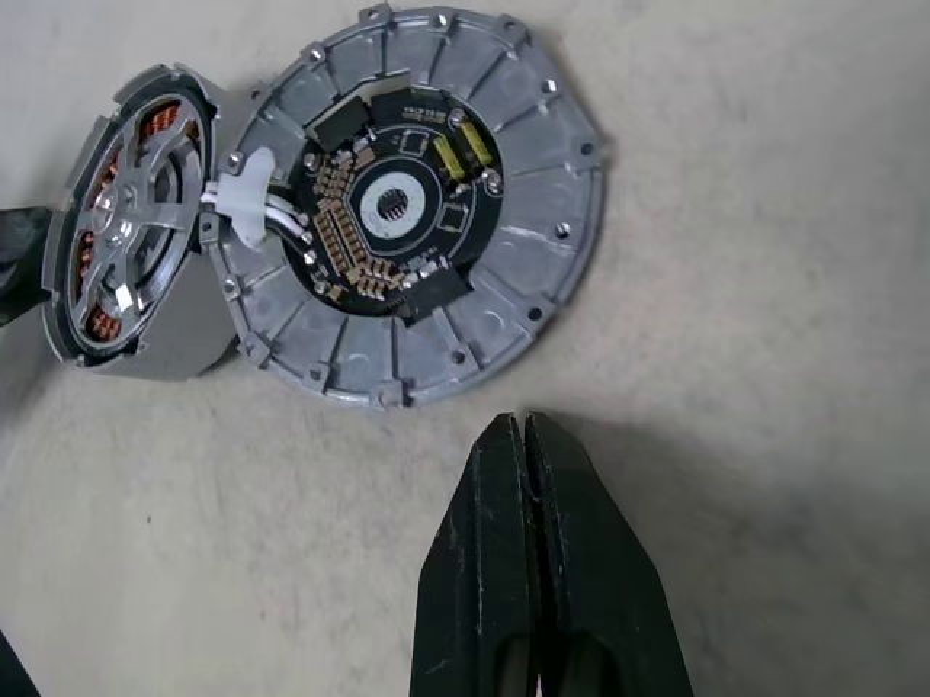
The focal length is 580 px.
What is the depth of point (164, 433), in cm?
17.5
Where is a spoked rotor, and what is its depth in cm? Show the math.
Pixel: (128, 227)
Edges: (94, 341), (177, 95)
Span in pixels = √((177 - 94)² + (341 - 95)²) = 260 px
Real span ≈ 7.3 cm
Distance from the camera = focal length · real span / span in pixels = 580 · 7.3 / 260 = 16.3 cm
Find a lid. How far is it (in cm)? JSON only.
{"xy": [414, 202], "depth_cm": 12.3}
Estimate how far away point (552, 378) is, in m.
0.11
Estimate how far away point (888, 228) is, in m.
0.09
